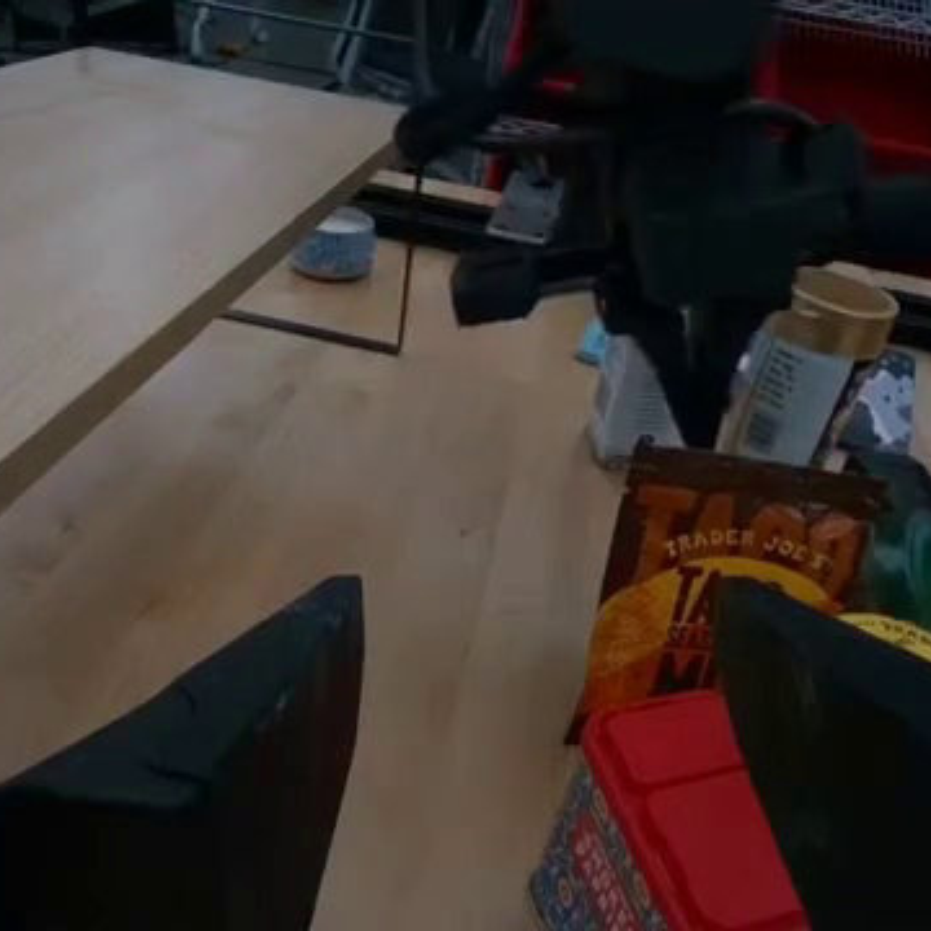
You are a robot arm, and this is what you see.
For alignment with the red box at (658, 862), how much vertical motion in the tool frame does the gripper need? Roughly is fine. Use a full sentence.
To bring the jaws onto the red box at (658, 862) vertically in the wrist view, the gripper should travel 4in down.
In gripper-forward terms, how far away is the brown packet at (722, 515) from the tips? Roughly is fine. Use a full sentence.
For the fingertips to be even with the brown packet at (722, 515), the arm must advance 6in.
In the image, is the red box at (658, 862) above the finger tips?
No.
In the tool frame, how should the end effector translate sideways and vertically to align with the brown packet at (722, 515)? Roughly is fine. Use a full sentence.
The sideways and vertical offset from the gripper's axis to the brown packet at (722, 515) is 3in to the right and 2in down.
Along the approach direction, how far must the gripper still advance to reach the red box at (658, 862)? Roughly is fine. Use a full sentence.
The fingertips would draw level with the red box at (658, 862) after a forward move of 2in.
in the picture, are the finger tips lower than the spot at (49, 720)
No.
